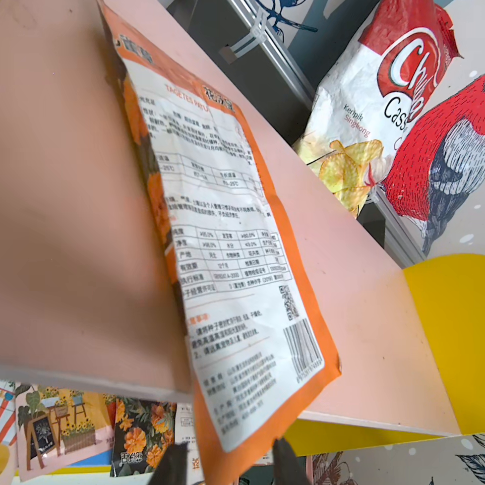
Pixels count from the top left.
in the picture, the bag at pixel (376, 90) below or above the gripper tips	above
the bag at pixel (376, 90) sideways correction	14 cm to the right
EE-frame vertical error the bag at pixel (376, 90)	8 cm up
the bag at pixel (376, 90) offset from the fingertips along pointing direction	28 cm
